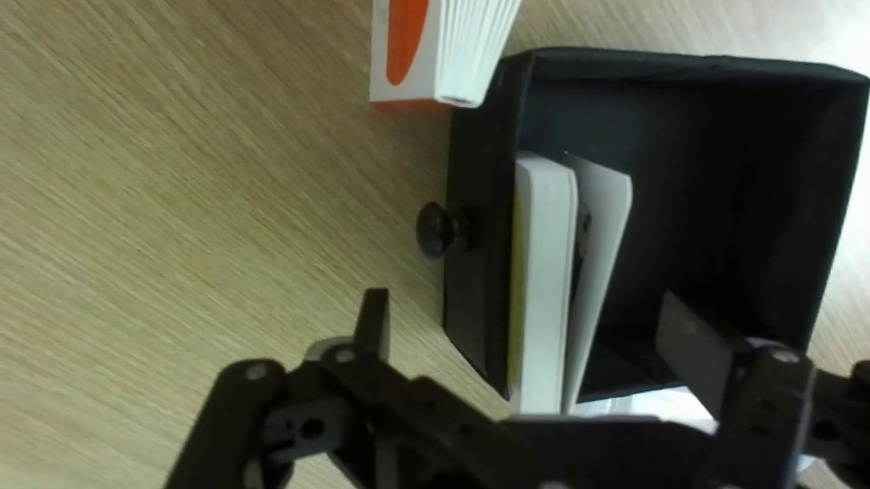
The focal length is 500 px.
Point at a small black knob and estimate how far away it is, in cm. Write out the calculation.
Pixel: (442, 225)
Opposite edges: (441, 207), (441, 255)
Span in pixels = 255 - 207 = 48 px
True span: about 2.0 cm
Depth = focal length * true span / span in pixels = 500 * 2.0 / 48 = 20.8 cm
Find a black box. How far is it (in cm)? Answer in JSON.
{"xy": [729, 131], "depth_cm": 27.2}
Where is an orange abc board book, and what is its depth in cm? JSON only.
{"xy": [439, 38], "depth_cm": 12.3}
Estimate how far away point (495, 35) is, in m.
0.126
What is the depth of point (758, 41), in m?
0.268
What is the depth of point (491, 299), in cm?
18.8
